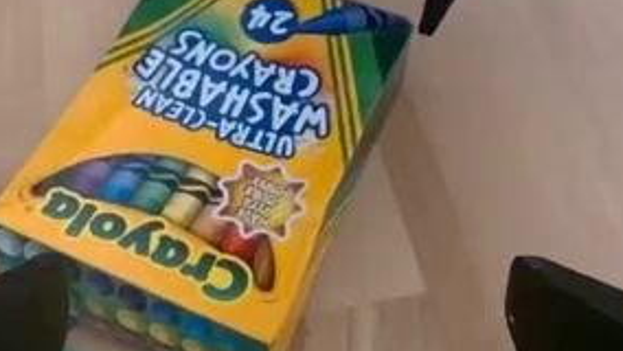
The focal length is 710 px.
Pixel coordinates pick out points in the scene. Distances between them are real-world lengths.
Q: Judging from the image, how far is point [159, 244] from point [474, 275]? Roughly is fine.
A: around 0.08 m
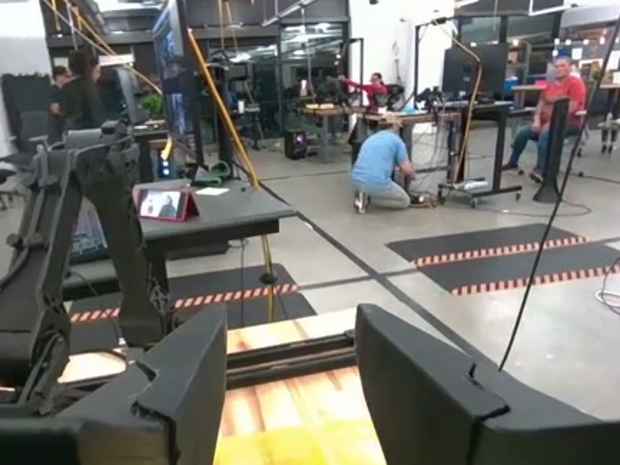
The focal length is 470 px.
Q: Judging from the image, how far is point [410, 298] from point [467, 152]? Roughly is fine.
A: around 2.61 m
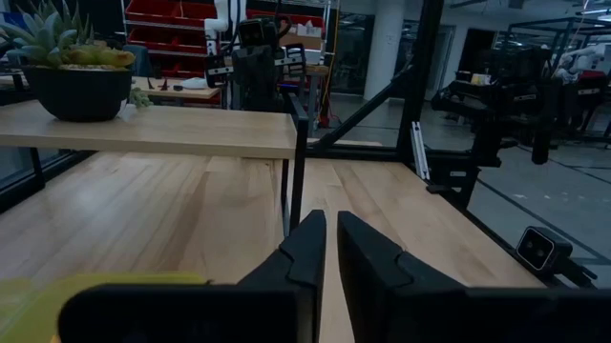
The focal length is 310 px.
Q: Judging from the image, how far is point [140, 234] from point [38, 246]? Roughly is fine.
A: around 0.11 m
